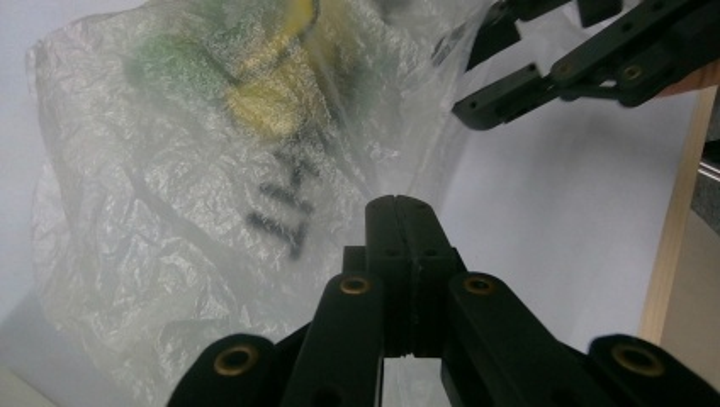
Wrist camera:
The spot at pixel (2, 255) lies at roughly 7.4 in from the camera.
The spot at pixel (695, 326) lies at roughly 8.6 in from the camera.
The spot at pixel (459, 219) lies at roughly 8.6 in from the camera.
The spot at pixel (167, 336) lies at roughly 7.0 in from the camera.
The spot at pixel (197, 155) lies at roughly 8.2 in from the camera.
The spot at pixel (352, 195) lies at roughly 8.5 in from the camera.
